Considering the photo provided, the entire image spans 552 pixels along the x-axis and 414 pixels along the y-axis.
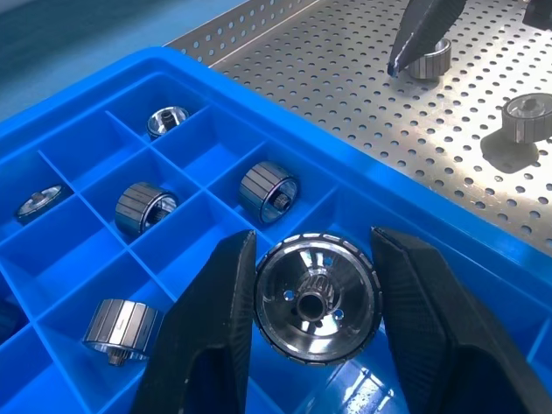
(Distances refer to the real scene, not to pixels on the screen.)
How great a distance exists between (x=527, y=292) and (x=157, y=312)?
0.169 m

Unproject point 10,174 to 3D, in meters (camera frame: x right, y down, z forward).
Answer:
(-0.170, -0.021, 0.218)

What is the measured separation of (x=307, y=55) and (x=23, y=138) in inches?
10.32

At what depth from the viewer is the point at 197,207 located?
20.1cm

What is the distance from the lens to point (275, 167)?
0.210m

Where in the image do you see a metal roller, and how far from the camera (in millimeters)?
[315, 301], 86 millimeters

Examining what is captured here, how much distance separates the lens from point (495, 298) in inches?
6.12

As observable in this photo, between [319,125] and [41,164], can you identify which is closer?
[41,164]

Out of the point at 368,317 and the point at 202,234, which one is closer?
the point at 368,317

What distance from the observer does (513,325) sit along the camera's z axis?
0.155 m

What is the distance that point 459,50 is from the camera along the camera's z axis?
1.115ft

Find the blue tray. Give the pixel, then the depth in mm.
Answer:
(101,104), 242 mm

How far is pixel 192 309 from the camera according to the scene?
0.064 meters

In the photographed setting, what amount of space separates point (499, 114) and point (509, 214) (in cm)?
10.7

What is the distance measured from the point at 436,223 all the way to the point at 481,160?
130 millimetres

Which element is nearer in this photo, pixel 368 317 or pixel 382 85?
pixel 368 317

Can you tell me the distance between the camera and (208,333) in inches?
2.29

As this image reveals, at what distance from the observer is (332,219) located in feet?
0.684

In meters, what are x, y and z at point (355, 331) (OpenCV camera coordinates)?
(0.020, 0.031, 0.085)
